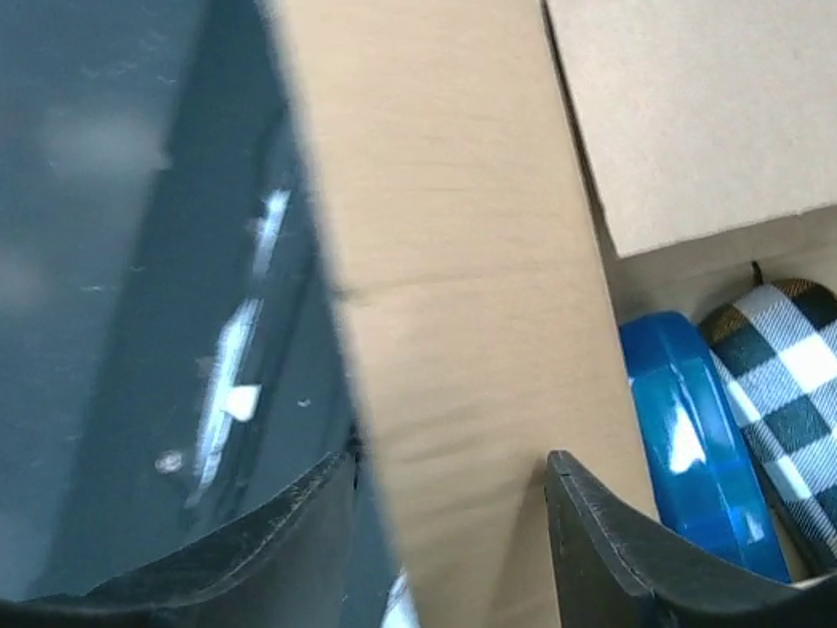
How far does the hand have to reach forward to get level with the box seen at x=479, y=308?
2.3 cm

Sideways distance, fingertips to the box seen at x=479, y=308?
right 0.7 cm

